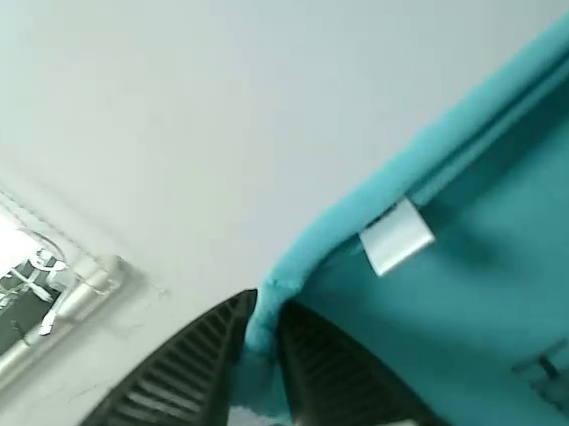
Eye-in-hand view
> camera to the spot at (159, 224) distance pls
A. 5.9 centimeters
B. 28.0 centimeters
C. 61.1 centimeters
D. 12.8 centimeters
C
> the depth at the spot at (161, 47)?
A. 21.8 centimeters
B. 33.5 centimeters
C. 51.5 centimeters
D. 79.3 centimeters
C
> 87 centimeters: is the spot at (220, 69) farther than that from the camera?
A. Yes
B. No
B
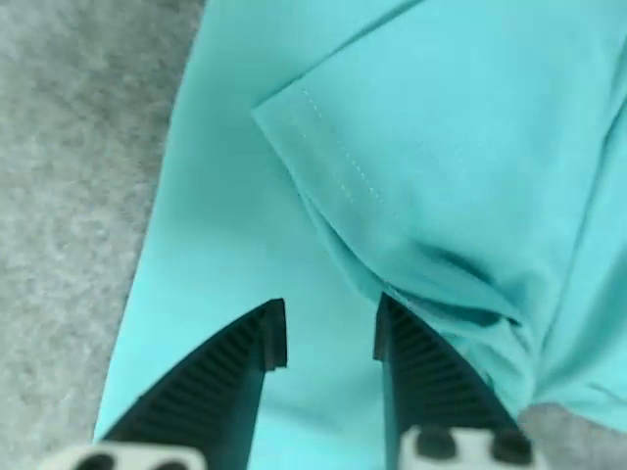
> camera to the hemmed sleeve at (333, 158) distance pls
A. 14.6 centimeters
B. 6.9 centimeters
A
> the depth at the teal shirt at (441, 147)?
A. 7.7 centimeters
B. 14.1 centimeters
B
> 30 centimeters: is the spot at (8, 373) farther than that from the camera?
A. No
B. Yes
A
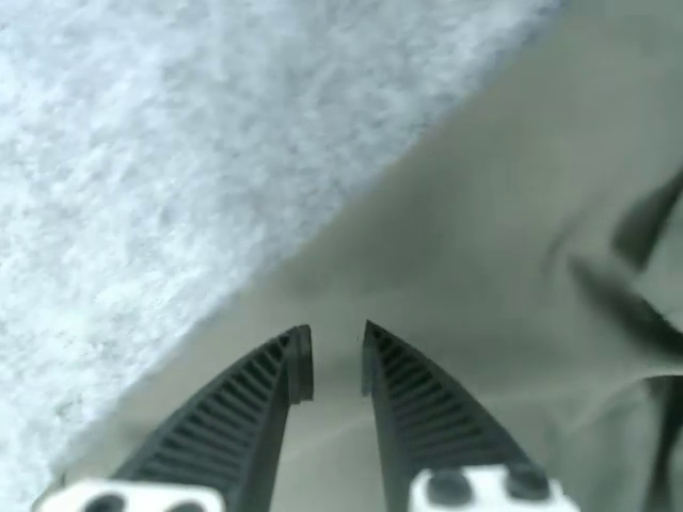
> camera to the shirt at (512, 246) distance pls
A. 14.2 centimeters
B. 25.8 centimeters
A
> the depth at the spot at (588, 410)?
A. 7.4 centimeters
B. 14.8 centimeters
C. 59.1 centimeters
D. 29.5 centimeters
B
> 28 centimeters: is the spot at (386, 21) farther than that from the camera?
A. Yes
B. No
B
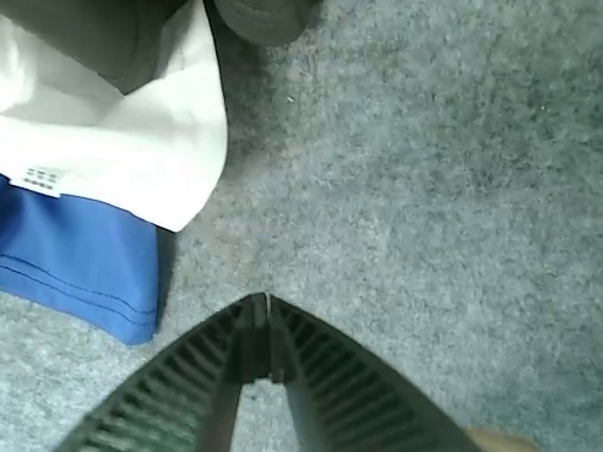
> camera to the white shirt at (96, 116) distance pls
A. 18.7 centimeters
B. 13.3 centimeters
A
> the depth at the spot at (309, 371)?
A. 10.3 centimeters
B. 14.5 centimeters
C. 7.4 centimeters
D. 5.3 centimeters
A
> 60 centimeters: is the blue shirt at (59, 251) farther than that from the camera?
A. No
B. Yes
A
